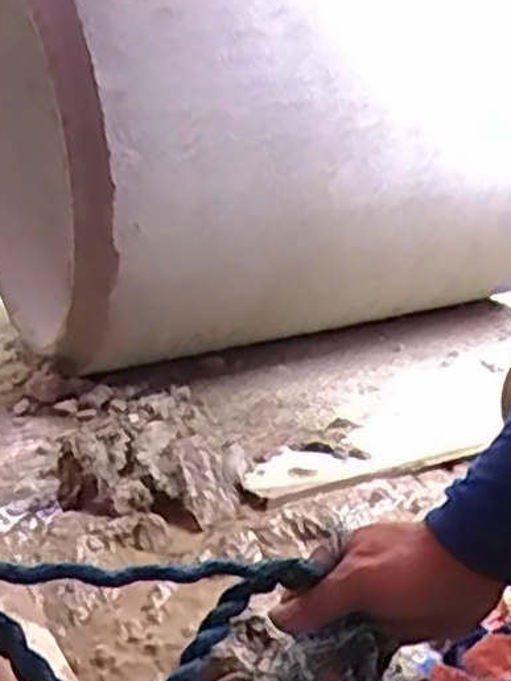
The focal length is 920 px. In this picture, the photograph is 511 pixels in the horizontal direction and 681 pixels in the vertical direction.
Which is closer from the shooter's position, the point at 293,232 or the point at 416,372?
the point at 293,232

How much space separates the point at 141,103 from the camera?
131.2cm

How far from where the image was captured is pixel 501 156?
1.648 metres

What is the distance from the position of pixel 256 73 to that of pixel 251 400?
0.521 meters

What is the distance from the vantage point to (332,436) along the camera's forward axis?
1.285 m

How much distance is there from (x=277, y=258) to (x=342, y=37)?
0.380m

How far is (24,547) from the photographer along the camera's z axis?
101.4cm

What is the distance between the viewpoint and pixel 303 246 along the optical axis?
1.465 m

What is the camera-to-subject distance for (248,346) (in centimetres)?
168.6

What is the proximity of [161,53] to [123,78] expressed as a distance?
0.259 ft

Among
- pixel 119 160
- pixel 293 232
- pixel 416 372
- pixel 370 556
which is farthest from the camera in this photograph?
pixel 416 372

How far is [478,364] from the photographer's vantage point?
1.704m

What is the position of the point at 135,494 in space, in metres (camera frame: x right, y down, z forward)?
(-0.144, 0.184, 1.088)

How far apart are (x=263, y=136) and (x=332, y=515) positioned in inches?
23.88

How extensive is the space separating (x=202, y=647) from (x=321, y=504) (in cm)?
58.2

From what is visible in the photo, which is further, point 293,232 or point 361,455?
point 293,232

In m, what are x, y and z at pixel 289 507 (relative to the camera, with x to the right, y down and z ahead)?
(0.040, 0.193, 1.057)

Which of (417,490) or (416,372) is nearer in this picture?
(417,490)

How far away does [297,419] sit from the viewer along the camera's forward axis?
148.6 cm

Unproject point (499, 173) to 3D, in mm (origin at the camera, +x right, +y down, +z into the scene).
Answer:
(420, -286, 1636)

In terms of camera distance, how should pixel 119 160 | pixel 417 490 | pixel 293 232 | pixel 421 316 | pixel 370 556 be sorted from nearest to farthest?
1. pixel 370 556
2. pixel 417 490
3. pixel 119 160
4. pixel 293 232
5. pixel 421 316

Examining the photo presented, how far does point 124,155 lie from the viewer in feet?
4.313

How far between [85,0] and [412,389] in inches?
31.78
